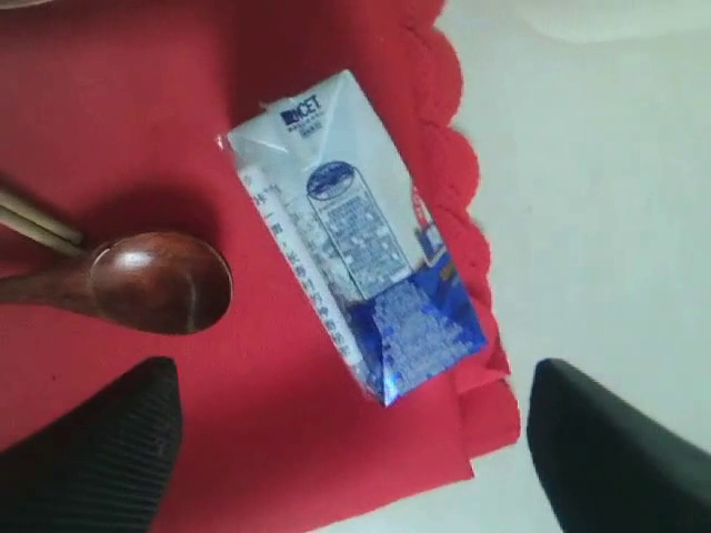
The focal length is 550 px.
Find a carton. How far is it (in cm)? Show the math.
Position in the image: (356, 234)
Opposite edges: (281, 99), (439, 375)
Size in the image = sqrt((439 - 281)^2 + (375 - 99)^2) = 318 px
Actual size: about 10.2 cm
Depth = focal length * actual size / size in the image = 550 * 10.2 / 318 = 17.6 cm
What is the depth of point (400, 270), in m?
0.172
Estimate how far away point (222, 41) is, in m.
0.198
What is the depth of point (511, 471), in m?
0.253
